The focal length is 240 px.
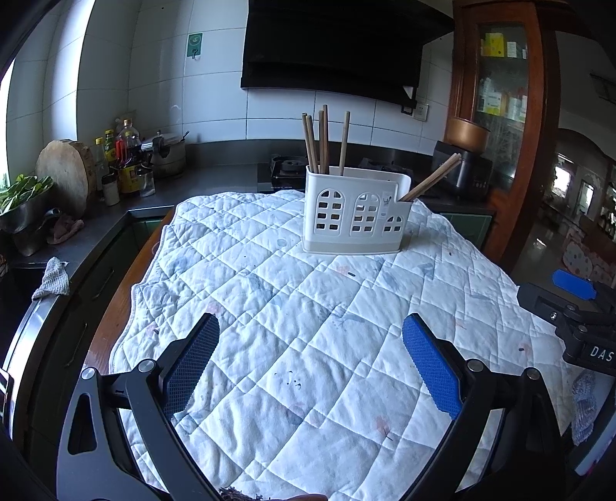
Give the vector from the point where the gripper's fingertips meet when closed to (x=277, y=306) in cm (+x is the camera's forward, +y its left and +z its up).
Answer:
(17.4, 4.4, -4.1)

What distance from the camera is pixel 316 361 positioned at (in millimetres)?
239

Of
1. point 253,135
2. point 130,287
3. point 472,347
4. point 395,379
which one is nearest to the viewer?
point 395,379

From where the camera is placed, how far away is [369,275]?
37.8 cm

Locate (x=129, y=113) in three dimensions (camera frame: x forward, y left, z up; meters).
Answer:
(0.756, 0.884, 0.661)

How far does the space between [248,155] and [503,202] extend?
1293mm

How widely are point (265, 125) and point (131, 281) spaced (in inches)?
37.95

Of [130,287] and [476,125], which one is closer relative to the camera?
[130,287]

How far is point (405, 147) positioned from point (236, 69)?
1006 mm

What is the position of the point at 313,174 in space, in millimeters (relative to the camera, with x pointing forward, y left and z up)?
(346, -4, 113)

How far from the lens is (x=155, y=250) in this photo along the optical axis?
0.401m

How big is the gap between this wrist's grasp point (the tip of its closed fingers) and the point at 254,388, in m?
0.141

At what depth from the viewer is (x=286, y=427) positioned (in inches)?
6.75

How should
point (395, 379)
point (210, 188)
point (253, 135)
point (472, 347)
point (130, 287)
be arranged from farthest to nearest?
point (253, 135) → point (210, 188) → point (130, 287) → point (472, 347) → point (395, 379)

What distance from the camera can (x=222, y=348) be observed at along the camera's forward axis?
24.0cm

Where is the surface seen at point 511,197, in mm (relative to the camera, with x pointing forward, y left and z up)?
(828, -974, 252)

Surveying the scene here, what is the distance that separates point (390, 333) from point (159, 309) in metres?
0.309

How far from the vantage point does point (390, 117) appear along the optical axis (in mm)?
1106

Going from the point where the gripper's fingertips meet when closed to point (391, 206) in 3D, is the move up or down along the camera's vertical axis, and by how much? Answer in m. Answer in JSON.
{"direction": "up", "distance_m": 0.108}

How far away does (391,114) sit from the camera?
1.094m

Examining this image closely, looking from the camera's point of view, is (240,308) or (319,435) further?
(240,308)

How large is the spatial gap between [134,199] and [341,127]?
3.280ft

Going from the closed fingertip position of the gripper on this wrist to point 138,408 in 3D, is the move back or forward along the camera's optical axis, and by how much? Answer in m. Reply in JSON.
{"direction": "back", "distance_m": 0.087}

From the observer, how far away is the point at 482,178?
869 millimetres

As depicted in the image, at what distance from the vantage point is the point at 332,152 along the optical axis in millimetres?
1139

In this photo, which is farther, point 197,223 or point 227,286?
point 197,223

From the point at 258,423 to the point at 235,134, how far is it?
1149 millimetres
